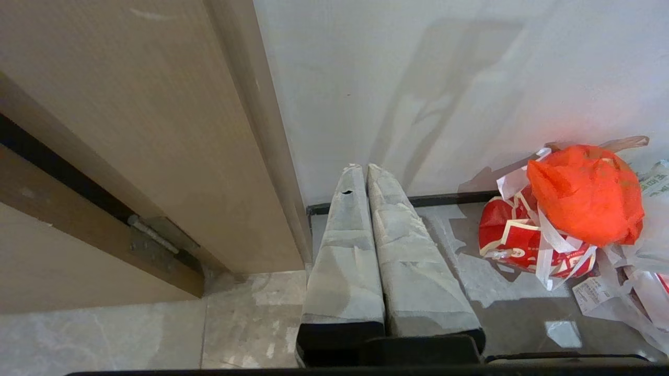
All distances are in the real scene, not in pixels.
d(the spot at (x=315, y=216), the spot at (x=72, y=264)):
52.9 centimetres
closer to viewer the spot at (x=111, y=134) vs the spot at (x=315, y=216):
The spot at (x=111, y=134)
measured depth of the spot at (x=72, y=264):
51.7 centimetres
camera range to the spot at (x=564, y=142):
70.7 centimetres
the spot at (x=239, y=121) camera range:
33.6 centimetres
